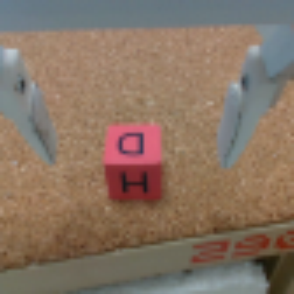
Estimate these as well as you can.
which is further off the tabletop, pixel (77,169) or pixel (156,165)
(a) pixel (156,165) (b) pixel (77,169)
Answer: (a) pixel (156,165)
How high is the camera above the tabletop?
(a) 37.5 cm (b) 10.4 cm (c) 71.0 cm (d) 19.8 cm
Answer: (d) 19.8 cm
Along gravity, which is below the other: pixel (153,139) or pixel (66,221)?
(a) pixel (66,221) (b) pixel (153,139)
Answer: (a) pixel (66,221)
